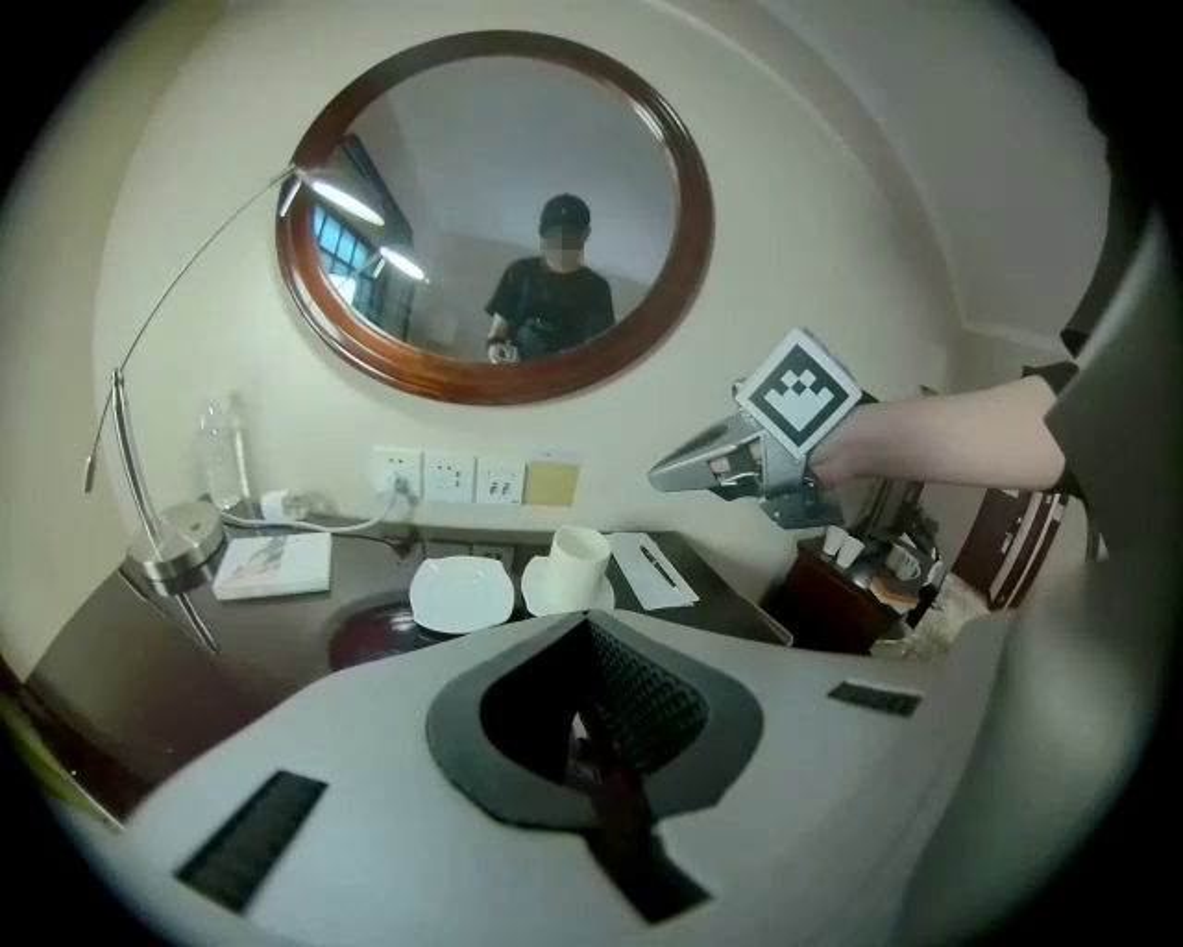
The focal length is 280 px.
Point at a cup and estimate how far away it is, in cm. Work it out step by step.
Position in the image: (577, 566)
Edge pixels: (547, 562), (603, 576)
Size in the image = sqrt((603 - 547)**2 + (576 - 562)**2) = 58 px
True size ~ 7.8 cm
Distance from the camera = focal length * true size / size in the image = 280 * 7.8 / 58 = 37.7 cm
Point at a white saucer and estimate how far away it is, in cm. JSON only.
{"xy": [536, 574], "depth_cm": 42.9}
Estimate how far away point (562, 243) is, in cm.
39.4
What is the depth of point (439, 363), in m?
0.399
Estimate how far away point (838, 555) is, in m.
0.823
